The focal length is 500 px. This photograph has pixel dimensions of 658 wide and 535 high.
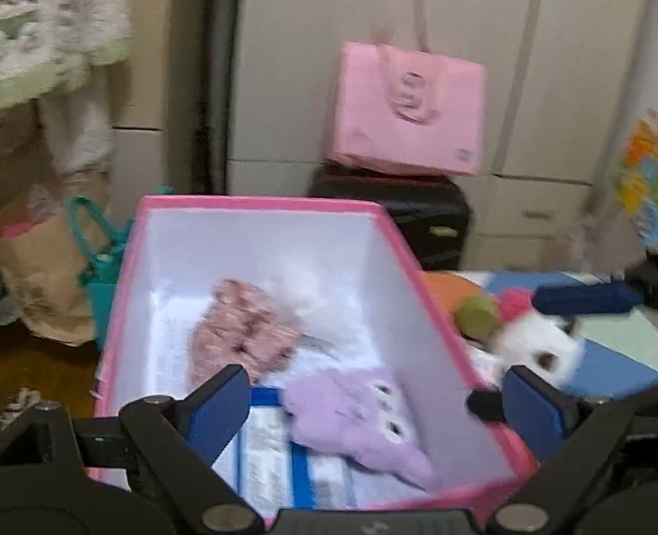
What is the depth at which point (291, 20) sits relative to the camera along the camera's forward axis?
981mm

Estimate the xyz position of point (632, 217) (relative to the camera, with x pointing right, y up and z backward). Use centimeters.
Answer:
(70.3, 11.5, -100.9)

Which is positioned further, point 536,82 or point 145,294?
point 536,82

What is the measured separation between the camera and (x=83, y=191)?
105.5cm

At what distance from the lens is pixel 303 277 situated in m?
0.424

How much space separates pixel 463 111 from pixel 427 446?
864 millimetres

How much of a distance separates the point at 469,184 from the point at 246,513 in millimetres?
1286

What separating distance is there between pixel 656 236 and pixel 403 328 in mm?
880

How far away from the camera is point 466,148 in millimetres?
1037

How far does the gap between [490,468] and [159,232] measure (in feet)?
1.035

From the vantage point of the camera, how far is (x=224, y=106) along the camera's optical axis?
1.114 m

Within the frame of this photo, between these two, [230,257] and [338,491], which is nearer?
[338,491]

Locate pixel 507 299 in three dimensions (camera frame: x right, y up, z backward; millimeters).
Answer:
(178, -32, -477)

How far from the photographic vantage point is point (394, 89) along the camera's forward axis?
1003mm

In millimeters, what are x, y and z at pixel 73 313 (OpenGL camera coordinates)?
(-577, -105, -1020)

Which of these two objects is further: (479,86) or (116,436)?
(479,86)

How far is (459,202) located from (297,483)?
868 mm

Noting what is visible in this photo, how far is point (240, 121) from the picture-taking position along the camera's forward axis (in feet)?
3.583

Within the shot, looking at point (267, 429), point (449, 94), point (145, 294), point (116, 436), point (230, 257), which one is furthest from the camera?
point (449, 94)

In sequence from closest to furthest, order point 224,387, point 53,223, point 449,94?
point 224,387 < point 53,223 < point 449,94

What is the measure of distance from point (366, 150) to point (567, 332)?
71.3 cm

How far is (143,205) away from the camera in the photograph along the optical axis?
386 mm

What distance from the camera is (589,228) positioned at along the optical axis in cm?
133.1
